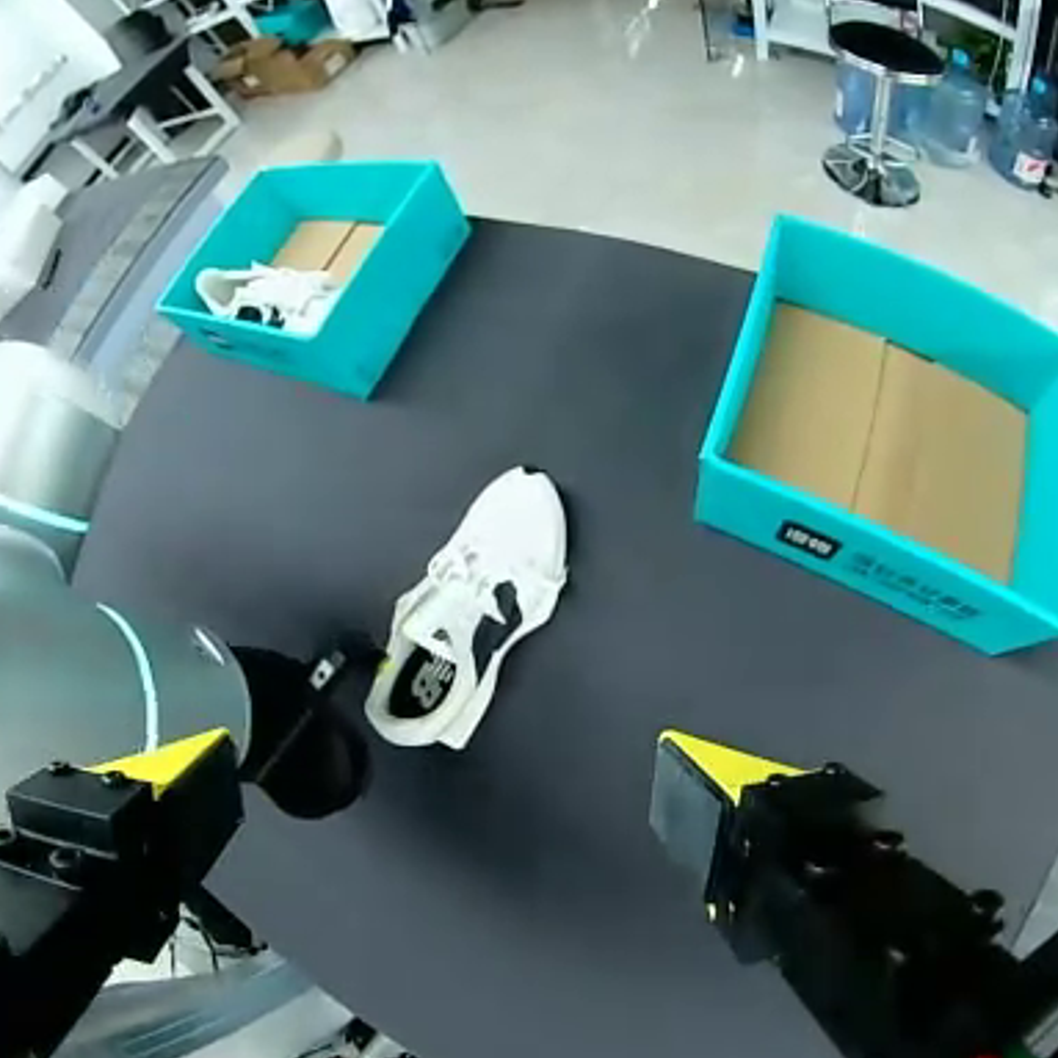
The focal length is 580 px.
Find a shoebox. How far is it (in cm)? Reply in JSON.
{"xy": [366, 222], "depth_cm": 83.6}
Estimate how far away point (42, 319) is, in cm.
129.7
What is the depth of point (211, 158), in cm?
120.3
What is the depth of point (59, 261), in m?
1.409
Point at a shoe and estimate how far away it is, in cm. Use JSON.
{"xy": [490, 589], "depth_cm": 50.7}
